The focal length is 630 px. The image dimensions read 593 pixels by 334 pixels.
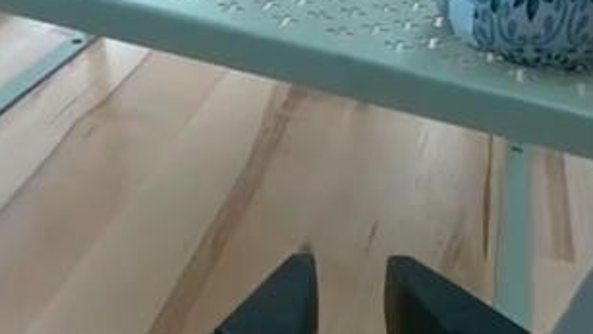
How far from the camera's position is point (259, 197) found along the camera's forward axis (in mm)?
289

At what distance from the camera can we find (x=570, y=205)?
1.001ft

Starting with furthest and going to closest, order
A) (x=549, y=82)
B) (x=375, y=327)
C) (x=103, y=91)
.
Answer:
1. (x=103, y=91)
2. (x=375, y=327)
3. (x=549, y=82)

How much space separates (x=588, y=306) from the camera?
0.167 meters

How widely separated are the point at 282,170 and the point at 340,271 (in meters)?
0.066

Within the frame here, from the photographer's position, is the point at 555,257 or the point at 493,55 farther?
the point at 555,257

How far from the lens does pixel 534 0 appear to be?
0.138 metres

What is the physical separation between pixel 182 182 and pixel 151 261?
0.048 m

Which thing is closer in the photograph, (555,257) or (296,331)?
(296,331)

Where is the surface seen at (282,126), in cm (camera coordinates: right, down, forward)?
(-0.7, -2.2, 33.7)

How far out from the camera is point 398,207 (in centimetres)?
29.1

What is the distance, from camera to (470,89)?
142 mm

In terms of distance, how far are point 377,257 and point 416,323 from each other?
184 millimetres

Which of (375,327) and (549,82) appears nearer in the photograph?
(549,82)

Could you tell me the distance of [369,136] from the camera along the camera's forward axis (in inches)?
13.32

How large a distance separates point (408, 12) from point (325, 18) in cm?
2.5

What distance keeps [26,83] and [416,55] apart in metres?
0.260

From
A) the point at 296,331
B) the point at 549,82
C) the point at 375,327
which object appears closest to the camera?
the point at 296,331

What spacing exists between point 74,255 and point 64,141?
7.4cm

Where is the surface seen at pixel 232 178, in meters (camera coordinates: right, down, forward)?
(-0.030, 0.006, 0.298)

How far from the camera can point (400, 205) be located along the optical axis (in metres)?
0.293

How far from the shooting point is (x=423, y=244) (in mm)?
275

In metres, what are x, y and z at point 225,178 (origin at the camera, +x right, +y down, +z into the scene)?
(-0.034, 0.006, 0.297)
